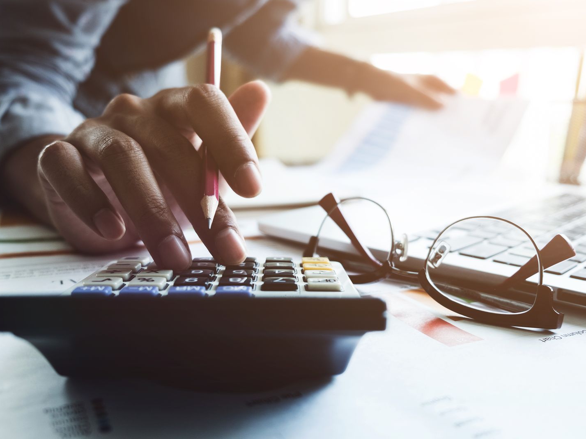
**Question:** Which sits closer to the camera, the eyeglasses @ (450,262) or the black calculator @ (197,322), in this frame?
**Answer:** the black calculator

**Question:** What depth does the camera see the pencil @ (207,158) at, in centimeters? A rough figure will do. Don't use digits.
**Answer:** thirty centimetres

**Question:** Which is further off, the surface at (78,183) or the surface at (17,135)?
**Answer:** the surface at (17,135)

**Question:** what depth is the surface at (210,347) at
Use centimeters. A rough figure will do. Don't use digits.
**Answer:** twenty centimetres

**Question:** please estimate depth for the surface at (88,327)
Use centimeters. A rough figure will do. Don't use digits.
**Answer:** nineteen centimetres

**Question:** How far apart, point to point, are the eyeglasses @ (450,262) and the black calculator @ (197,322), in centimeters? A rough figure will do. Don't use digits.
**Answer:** seventeen centimetres

